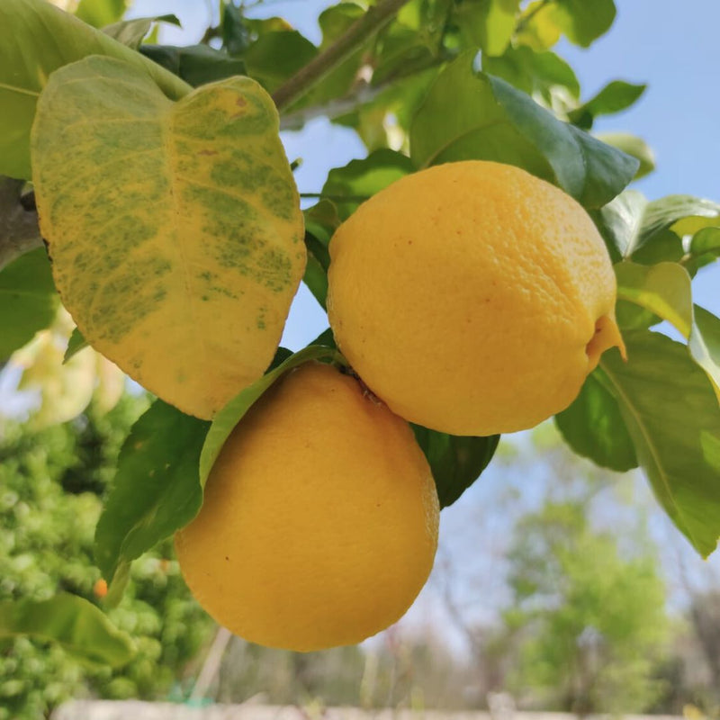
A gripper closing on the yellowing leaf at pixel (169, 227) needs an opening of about 0.07 m.
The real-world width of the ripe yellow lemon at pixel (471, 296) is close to 0.07 m.
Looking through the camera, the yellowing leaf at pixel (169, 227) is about 0.30 m away.
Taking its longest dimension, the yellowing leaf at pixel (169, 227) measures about 0.09 m.
